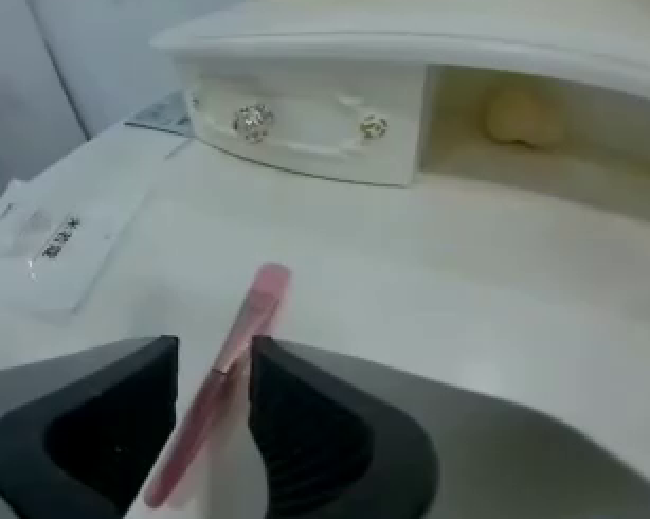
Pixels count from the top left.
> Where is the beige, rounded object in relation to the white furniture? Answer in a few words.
inside the open compartment
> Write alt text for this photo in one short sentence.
A gripper reaches toward a pink makeup brush on a white vanity table.
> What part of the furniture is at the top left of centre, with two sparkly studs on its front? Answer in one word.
drawer
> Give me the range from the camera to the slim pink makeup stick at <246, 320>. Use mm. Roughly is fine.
143mm
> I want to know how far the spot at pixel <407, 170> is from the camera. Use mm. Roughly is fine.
187mm
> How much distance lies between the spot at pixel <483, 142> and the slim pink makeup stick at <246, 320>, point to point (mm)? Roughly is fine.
200mm
